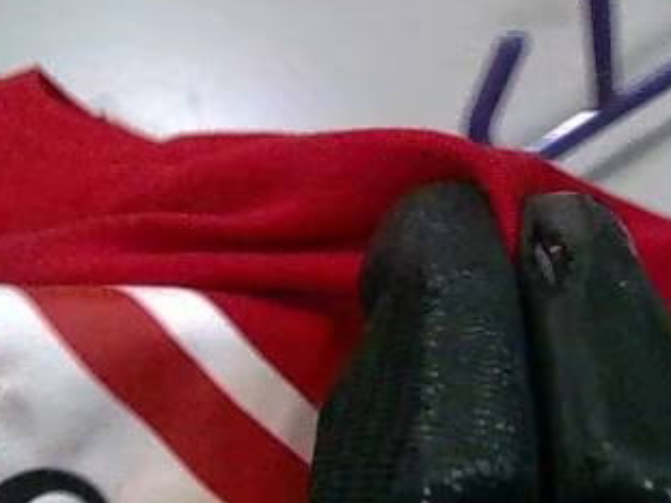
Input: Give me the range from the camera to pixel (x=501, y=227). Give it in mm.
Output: 85 millimeters
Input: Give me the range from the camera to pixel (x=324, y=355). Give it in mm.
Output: 115 millimeters
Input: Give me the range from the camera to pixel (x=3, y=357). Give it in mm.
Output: 113 millimeters
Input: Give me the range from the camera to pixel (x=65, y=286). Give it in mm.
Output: 124 millimeters
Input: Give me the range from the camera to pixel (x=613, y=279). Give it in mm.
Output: 70 millimeters
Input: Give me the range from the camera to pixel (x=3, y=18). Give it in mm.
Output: 310 millimeters
